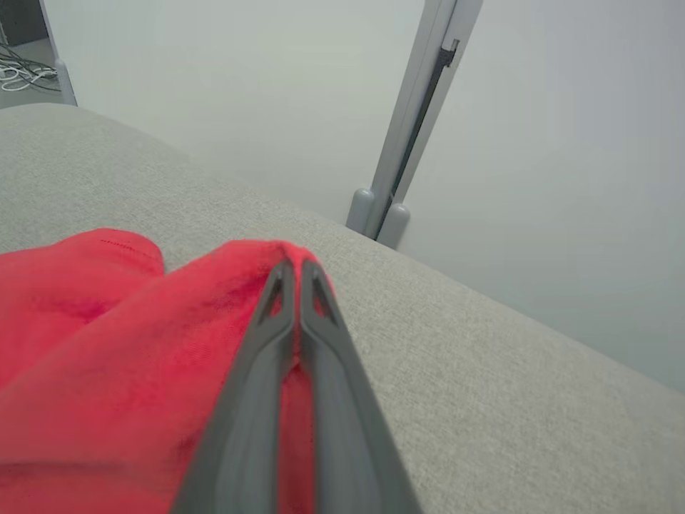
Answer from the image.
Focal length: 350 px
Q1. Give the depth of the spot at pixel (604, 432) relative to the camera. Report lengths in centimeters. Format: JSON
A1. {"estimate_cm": 24.5}

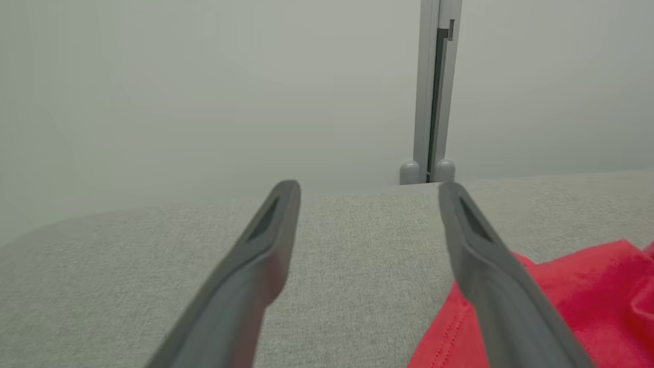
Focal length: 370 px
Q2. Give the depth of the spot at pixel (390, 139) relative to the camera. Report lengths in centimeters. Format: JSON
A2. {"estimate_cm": 66.8}

